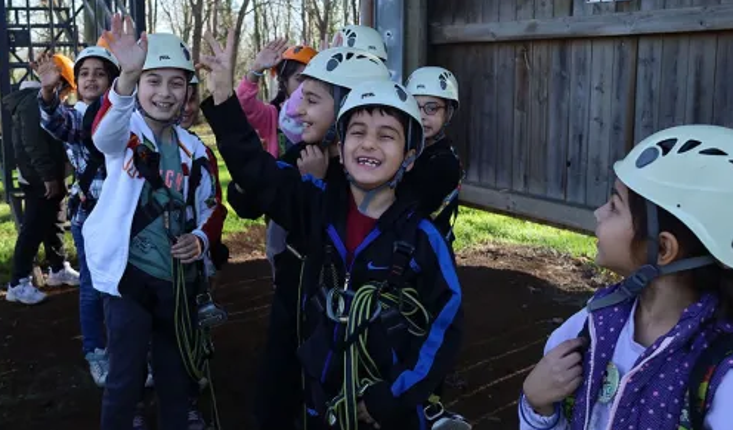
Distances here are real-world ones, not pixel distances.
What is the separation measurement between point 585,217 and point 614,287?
3.81 m

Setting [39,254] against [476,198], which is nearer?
[476,198]

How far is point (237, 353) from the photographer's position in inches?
219

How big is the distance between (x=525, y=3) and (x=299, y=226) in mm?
3705

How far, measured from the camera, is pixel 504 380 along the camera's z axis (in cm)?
509

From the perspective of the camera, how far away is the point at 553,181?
19.8 feet

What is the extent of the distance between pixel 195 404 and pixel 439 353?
2471 mm

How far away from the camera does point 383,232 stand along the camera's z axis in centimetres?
272

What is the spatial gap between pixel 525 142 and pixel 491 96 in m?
0.52

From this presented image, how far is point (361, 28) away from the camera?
5067 mm

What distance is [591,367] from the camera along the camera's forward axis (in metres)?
1.88

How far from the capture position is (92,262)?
344cm

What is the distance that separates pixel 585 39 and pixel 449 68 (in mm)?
1470

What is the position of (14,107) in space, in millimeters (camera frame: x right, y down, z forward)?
(-3084, -943, 6716)

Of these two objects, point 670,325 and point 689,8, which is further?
point 689,8

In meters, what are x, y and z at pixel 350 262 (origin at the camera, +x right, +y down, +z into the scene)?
(-0.06, 0.17, 2.74)

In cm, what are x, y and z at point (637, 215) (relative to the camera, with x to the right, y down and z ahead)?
(65, 0, 185)

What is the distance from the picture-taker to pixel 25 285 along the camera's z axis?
22.0ft

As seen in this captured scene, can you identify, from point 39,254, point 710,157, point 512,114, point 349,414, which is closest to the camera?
point 710,157

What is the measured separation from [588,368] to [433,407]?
114 cm

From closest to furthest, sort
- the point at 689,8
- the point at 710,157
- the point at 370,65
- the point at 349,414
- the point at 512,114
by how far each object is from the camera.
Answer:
the point at 710,157
the point at 349,414
the point at 370,65
the point at 689,8
the point at 512,114

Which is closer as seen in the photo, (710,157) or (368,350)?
(710,157)

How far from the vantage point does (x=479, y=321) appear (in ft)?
20.5
